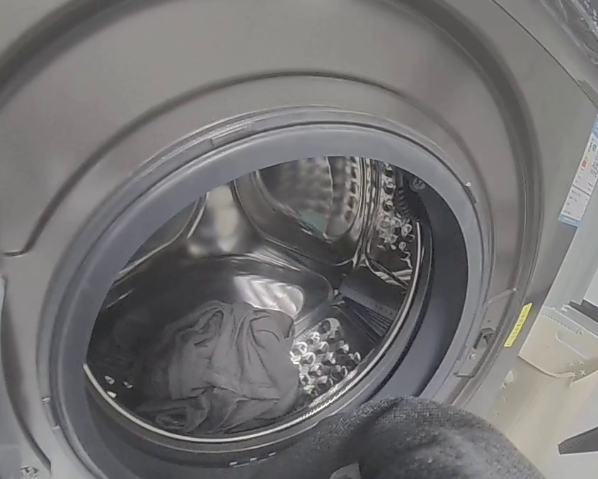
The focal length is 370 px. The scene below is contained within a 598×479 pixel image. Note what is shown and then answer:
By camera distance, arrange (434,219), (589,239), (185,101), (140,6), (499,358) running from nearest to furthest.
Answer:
(140,6) < (185,101) < (434,219) < (499,358) < (589,239)

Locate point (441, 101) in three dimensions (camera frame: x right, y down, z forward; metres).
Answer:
(0.080, -0.082, 0.197)

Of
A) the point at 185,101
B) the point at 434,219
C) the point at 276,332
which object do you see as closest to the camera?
the point at 185,101

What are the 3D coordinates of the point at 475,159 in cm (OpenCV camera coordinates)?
(11.6, -5.6, 22.7)

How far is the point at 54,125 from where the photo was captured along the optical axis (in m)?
0.127

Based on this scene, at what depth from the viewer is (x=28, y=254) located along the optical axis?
0.456 feet

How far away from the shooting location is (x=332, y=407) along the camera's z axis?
36.4cm

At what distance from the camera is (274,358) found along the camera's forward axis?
0.416 meters

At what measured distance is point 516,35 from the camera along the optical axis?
187 millimetres

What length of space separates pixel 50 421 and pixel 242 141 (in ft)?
0.563

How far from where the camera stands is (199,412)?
33.4cm

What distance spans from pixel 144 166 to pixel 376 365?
0.311 m

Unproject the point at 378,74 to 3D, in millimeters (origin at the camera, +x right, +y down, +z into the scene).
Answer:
(38, -84, 176)

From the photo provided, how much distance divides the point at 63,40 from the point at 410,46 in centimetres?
15.4

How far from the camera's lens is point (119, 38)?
0.125 meters

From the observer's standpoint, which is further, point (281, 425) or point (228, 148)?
point (281, 425)

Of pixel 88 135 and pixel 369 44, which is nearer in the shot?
pixel 88 135

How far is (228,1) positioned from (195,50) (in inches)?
0.91

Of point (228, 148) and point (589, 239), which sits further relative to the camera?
point (589, 239)

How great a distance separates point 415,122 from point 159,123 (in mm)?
132

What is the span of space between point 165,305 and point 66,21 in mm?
392

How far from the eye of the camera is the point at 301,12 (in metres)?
0.147

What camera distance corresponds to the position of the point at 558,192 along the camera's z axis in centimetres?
27.7
